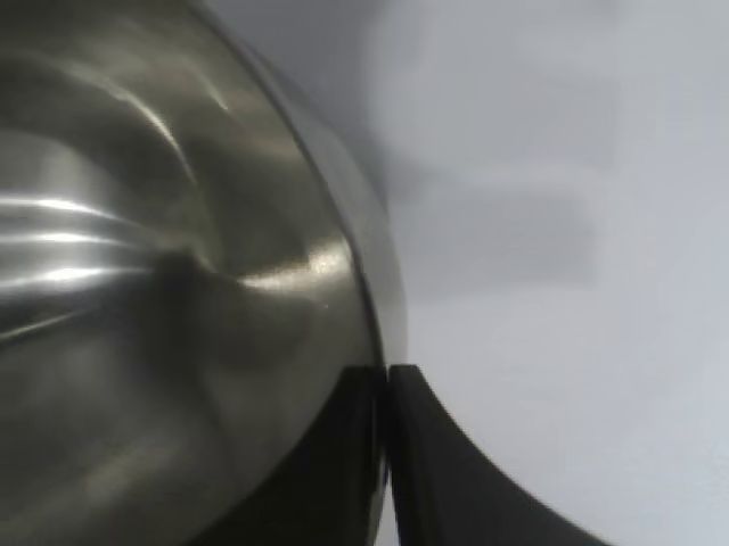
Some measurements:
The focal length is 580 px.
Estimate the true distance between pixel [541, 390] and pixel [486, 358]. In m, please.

The distance is about 0.023 m.

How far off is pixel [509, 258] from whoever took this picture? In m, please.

Around 0.221 m.

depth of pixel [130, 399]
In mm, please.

I'd say 203 mm.

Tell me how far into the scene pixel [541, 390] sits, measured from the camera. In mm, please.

Approximately 224 mm.

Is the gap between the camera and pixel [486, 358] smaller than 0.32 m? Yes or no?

Yes

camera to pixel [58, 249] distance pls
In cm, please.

Roughly 21.1 cm.

